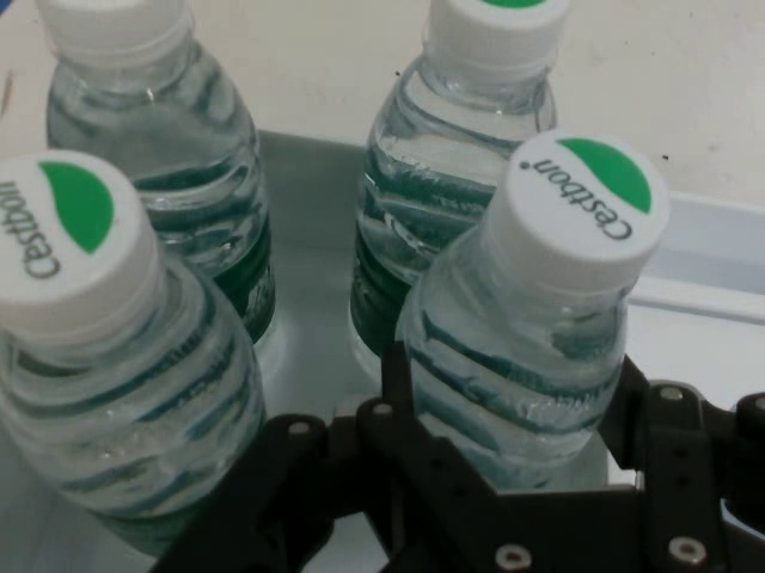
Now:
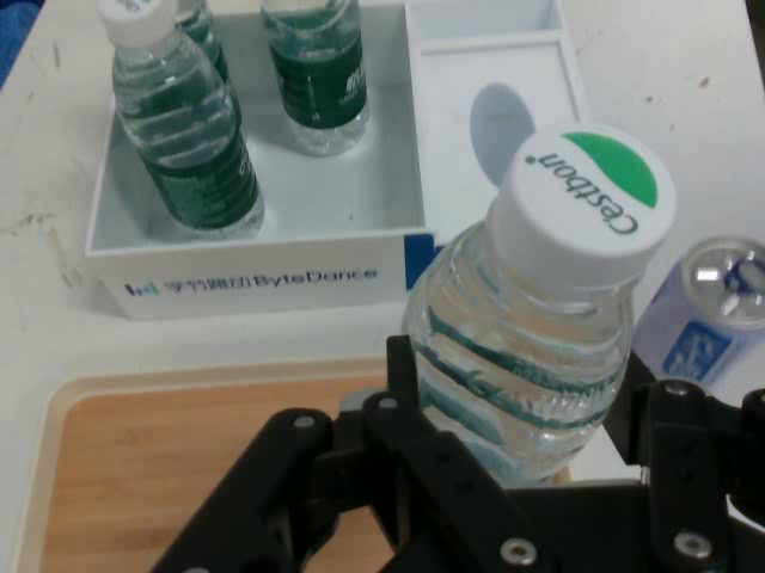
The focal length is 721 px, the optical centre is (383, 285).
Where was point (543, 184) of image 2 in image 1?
moved
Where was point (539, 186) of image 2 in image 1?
moved
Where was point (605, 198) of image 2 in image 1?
moved
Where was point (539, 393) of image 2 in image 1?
moved
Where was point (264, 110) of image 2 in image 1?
[313, 277]
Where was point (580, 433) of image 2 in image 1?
moved
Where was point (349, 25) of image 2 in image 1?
hidden
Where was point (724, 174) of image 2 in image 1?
out of view
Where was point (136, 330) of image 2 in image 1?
out of view
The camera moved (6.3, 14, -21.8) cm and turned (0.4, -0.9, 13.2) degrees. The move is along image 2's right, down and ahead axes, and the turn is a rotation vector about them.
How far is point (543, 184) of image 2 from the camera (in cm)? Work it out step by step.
In image 1: it moved, so can't triangulate
Estimated depth ≈ 13.7 cm
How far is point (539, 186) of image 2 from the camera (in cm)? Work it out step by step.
In image 1: it moved, so can't triangulate
Estimated depth ≈ 13.7 cm
